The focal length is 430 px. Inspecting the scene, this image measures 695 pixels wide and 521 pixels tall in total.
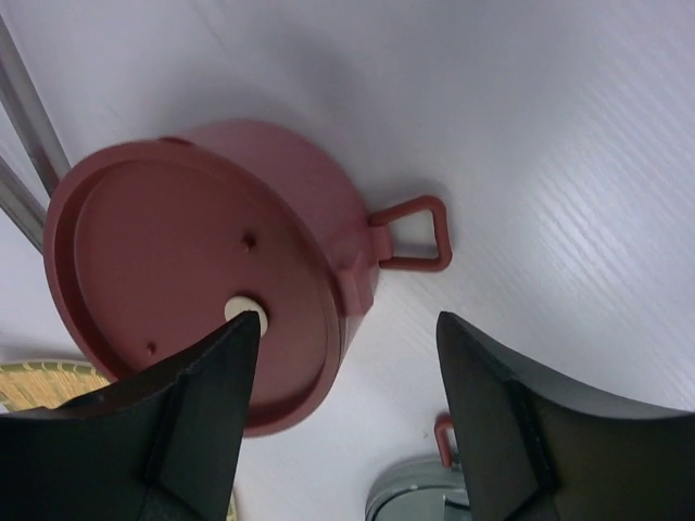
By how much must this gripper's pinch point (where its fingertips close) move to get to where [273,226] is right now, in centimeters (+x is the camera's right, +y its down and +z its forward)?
(-2.7, -3.4, 0.9)

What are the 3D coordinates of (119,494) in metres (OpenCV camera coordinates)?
(-0.034, 0.034, 0.061)

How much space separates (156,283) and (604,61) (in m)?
0.208

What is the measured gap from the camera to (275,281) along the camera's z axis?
0.170 meters

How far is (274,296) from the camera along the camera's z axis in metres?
0.174

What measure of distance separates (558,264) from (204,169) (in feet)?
0.531

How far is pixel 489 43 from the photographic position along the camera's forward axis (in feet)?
0.563

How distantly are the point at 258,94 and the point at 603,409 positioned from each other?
0.196 m

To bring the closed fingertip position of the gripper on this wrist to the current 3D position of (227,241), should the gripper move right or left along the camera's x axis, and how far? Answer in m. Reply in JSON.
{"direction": "left", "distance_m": 0.048}

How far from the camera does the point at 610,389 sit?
220 mm

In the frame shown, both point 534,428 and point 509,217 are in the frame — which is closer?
point 534,428

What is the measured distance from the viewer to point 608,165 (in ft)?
0.582

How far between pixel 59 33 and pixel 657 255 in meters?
0.316

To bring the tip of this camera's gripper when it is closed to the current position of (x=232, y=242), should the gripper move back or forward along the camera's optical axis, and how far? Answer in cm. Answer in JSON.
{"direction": "forward", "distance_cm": 2.0}

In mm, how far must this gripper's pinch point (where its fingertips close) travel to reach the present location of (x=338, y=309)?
15

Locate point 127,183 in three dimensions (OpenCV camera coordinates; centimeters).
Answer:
(-9.1, -3.3, 17.2)

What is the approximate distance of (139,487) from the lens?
0.065 m

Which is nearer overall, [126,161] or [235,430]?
[235,430]

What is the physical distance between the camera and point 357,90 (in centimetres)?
19.3

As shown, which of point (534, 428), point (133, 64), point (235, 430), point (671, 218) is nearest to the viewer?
point (534, 428)

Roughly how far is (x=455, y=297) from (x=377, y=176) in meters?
0.075

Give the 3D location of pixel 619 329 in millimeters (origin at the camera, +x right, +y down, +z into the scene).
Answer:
(131, 31, 206)

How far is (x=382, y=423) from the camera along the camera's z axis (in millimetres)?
275

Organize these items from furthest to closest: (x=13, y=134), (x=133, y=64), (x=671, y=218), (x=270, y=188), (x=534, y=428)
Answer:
(x=13, y=134) → (x=133, y=64) → (x=671, y=218) → (x=270, y=188) → (x=534, y=428)

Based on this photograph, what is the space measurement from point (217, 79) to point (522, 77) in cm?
14.2

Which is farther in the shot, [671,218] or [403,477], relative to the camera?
[403,477]

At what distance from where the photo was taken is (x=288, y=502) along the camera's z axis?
1.113 ft
